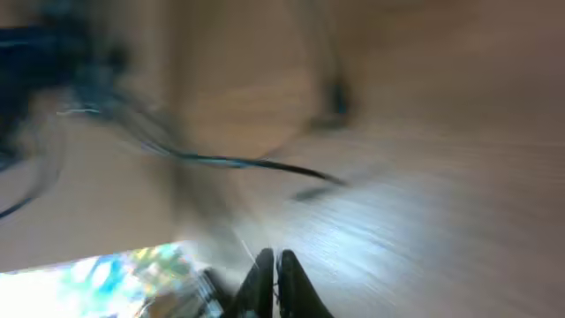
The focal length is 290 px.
The distance between the lens and the spot at pixel (x=291, y=95) is 27.5 cm.
Of the two, the spot at pixel (x=41, y=144) and the spot at pixel (x=489, y=36), the farther is the spot at pixel (x=41, y=144).
Looking at the spot at pixel (x=296, y=38) and the spot at pixel (x=107, y=146), the one further back is the spot at pixel (x=107, y=146).
From where the picture was taken, the spot at pixel (x=369, y=43) is about 19.1 cm away.
The estimated distance from the spot at pixel (x=489, y=36) to the spot at pixel (x=369, y=43) is 7.3 cm.
Measured from the camera, the spot at pixel (x=348, y=168) is 21.5 cm away.
